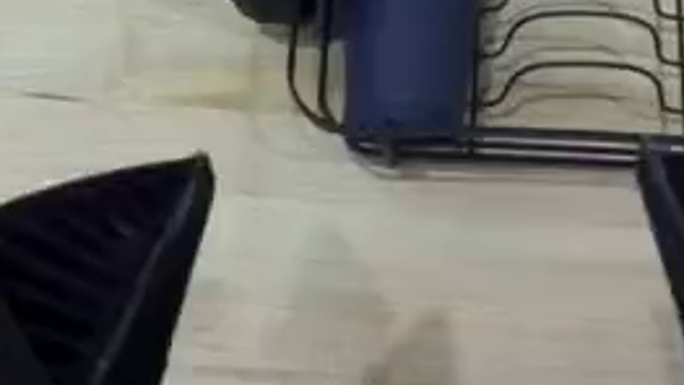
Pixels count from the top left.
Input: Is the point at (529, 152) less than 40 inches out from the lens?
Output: Yes
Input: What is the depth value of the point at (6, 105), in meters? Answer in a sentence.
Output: Looking through the camera, the point at (6, 105) is about 0.530 meters away.
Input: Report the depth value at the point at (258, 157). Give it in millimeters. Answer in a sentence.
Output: The point at (258, 157) has a depth from the camera of 508 millimeters.
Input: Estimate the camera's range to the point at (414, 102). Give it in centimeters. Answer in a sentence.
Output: The point at (414, 102) lies at roughly 43.1 centimeters from the camera.
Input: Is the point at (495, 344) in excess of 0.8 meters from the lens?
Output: No
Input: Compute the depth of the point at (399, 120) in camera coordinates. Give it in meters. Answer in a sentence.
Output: From where the picture was taken, the point at (399, 120) is about 0.434 meters away.
